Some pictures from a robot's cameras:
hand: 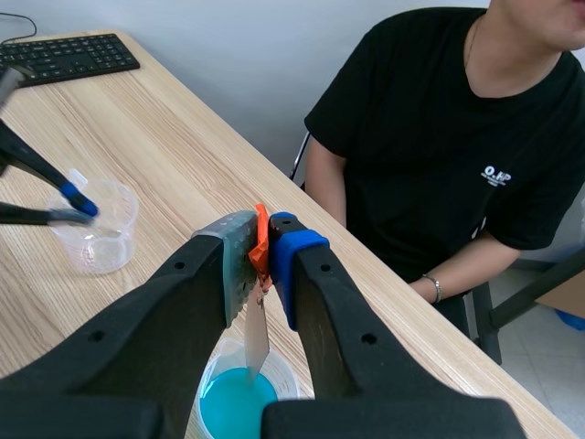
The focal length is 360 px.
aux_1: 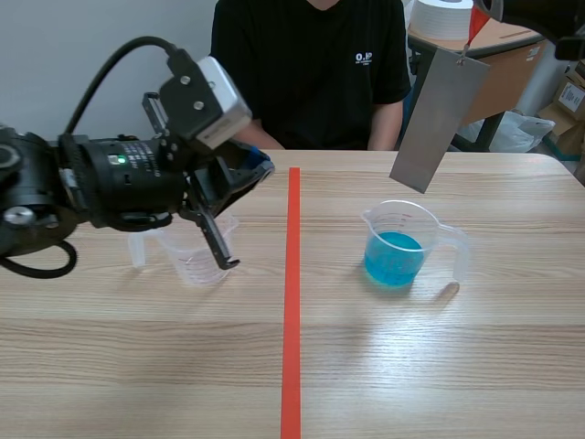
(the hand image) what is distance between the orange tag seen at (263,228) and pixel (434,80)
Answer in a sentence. It comes to 22.3 inches.
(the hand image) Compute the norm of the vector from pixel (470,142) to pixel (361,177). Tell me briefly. Around 8.0 inches, point to point.
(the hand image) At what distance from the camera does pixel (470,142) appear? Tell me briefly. Roughly 23.6 inches.
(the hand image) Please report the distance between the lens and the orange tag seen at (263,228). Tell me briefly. Estimated at 4.9 inches.
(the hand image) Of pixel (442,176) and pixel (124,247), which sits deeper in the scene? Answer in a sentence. My answer is pixel (442,176).
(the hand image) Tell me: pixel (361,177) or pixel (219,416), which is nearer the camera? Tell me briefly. Pixel (219,416).
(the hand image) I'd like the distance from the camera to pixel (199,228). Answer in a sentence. Its depth is about 20.5 inches.
